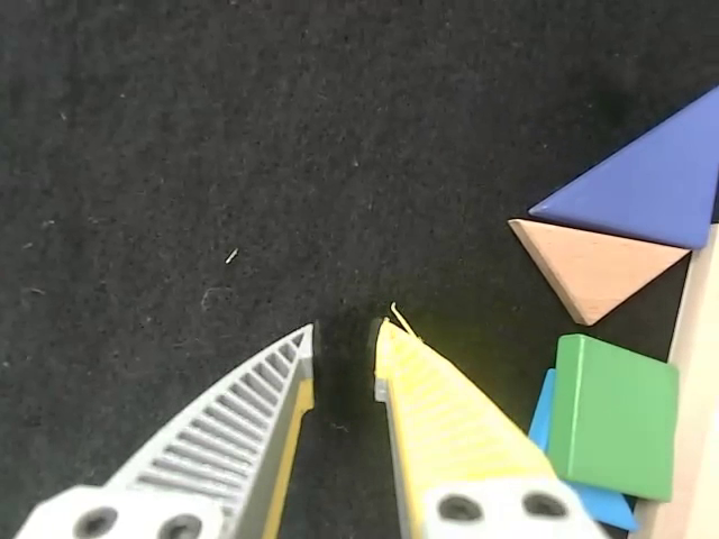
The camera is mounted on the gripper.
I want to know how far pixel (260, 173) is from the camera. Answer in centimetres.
The depth is 13.7 centimetres.
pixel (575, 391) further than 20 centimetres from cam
Nope
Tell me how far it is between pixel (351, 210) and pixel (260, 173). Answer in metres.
I get 0.026 metres.
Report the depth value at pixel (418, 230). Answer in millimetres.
Estimated at 139 millimetres.
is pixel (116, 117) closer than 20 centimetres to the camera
Yep
